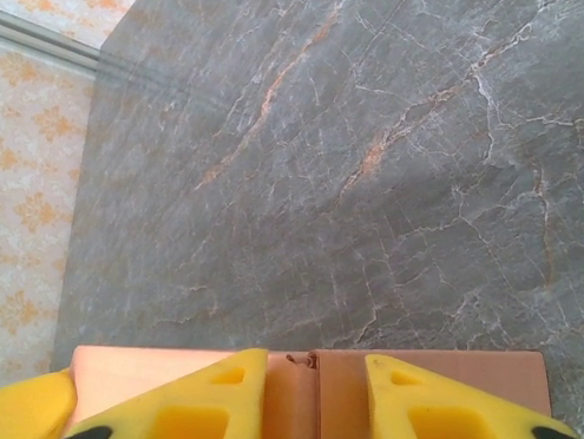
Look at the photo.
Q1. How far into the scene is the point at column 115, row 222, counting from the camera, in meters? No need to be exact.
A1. Approximately 0.51m.

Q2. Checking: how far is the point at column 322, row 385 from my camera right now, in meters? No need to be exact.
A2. 0.09m.

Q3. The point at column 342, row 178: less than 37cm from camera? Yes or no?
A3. Yes

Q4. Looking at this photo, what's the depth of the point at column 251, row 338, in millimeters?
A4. Around 277mm.

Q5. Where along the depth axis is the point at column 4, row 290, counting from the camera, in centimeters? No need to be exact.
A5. 65cm.

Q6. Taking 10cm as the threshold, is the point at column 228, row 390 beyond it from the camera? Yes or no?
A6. No

